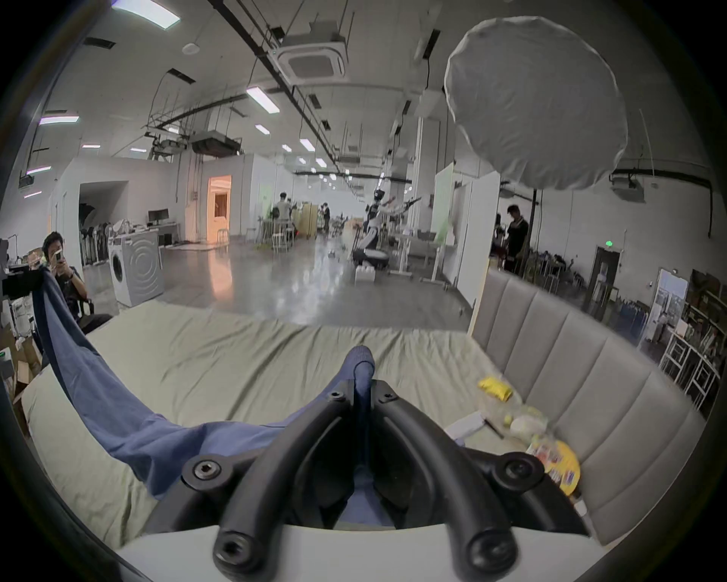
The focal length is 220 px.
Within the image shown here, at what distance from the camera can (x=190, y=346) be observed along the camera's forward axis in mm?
655

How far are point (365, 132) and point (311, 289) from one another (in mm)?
6290

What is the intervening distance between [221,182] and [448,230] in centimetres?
727.2

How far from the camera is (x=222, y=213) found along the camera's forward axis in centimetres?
609.6

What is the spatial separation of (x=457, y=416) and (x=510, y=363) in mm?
317

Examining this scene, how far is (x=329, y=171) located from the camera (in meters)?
6.76

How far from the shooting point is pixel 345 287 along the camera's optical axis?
3.18 metres

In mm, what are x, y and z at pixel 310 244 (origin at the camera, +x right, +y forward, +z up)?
(-1581, 6190, 1382)

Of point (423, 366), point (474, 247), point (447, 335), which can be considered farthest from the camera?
point (474, 247)

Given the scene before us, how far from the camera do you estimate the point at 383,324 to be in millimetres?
2168

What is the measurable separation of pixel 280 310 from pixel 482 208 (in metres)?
2.81

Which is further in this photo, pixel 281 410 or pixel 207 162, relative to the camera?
pixel 207 162

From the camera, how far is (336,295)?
112.32 inches

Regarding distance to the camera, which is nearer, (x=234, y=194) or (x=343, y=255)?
(x=343, y=255)

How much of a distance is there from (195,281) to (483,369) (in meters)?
3.93

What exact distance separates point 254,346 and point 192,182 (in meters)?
7.91

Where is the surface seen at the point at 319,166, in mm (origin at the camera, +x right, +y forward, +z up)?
(-1588, 6708, 4440)

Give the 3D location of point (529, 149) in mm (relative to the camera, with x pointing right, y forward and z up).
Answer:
(719, 610, 613)

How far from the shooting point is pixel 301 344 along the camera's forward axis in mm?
808

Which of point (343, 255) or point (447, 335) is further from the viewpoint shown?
point (343, 255)

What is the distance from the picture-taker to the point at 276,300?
255.1 centimetres

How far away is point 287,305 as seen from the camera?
8.003ft

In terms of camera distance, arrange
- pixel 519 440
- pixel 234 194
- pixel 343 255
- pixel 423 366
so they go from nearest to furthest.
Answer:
pixel 519 440, pixel 423 366, pixel 343 255, pixel 234 194
